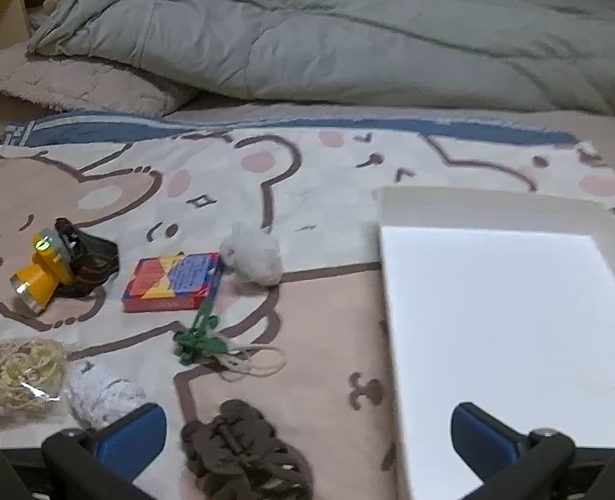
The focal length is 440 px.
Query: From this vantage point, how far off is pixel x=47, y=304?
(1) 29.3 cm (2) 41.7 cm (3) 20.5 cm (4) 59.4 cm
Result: (2) 41.7 cm
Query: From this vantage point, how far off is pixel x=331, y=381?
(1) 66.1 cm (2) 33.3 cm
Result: (2) 33.3 cm
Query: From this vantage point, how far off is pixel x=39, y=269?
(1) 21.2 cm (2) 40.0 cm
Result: (2) 40.0 cm
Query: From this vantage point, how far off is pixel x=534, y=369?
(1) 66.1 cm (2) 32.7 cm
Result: (2) 32.7 cm
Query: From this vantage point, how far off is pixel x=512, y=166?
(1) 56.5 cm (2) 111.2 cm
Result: (1) 56.5 cm
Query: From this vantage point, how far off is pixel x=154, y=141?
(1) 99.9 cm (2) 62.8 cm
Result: (2) 62.8 cm
